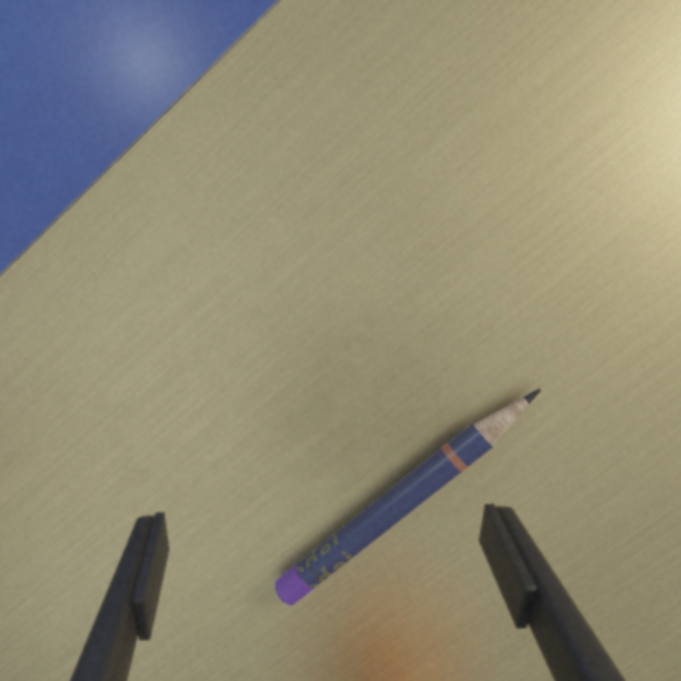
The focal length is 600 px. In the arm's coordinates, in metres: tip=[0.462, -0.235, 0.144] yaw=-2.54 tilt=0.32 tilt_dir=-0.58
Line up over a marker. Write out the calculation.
Marker: at (398, 502)
Spot straight below the gripper: (336, 421)
Error right in the picture ≈ 0.023 m
Error up in the picture ≈ -0.028 m
Picture right, in the arm's axes = (cos(yaw), sin(yaw)) = (cos(-2.54), sin(-2.54)) = (-0.824, -0.566)
Picture up, in the arm's axes = (-sin(yaw), cos(yaw)) = (0.566, -0.824)
Move = error right · picture right + error up · picture up = 0.023 · (-0.824, -0.566) + (-0.028) · (0.566, -0.824) = (-0.035, 0.010) m
New position = tip + move = (0.462, -0.235) + (-0.035, 0.010) = (0.427, -0.225) m
Length of the move = √((-0.035)² + 0.010²) = 0.036 m
Lined up already (within 0.02 m)? 0.036 ≥ 0.02, so no
